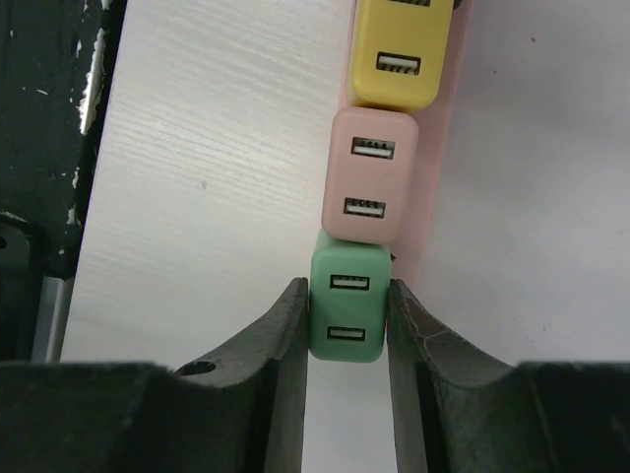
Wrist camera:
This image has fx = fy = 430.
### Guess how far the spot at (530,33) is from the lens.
~17.5 centimetres

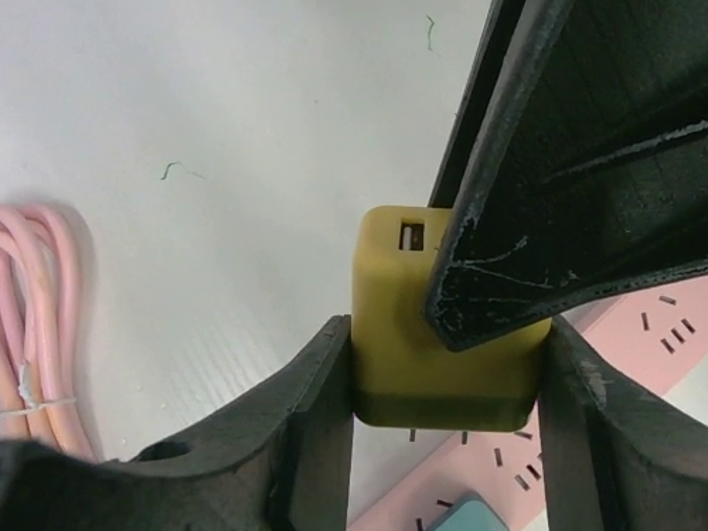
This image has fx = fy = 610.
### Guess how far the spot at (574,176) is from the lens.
~9.0 centimetres

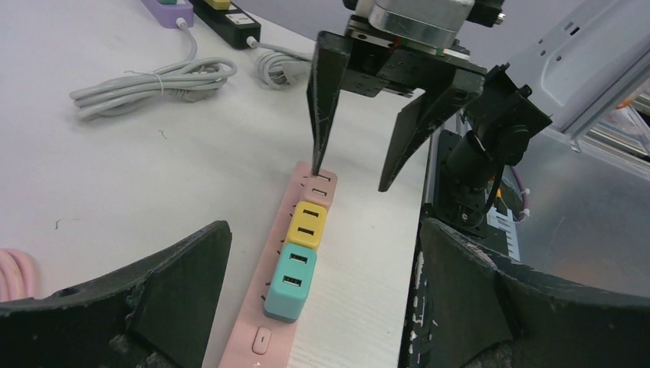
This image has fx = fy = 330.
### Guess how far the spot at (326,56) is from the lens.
~20.2 centimetres

